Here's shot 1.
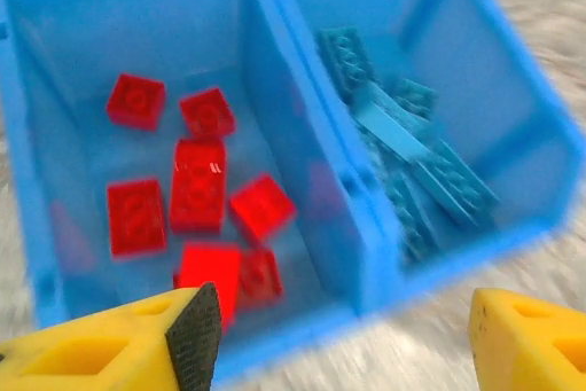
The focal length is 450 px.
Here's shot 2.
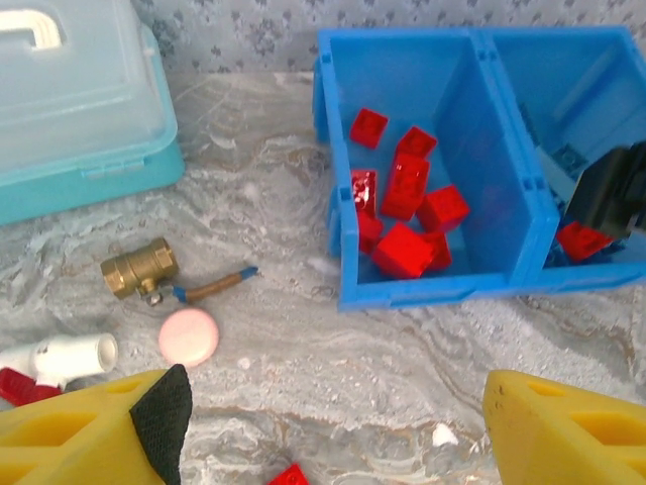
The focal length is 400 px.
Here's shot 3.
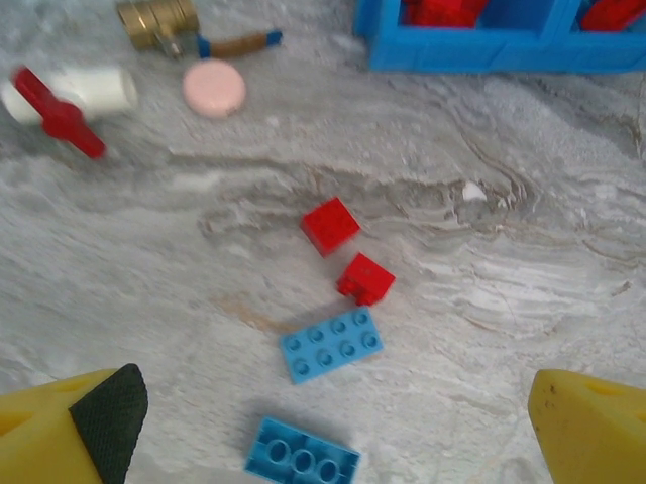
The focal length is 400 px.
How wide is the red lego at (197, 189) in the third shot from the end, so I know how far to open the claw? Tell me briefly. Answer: That'd be about 32 mm.
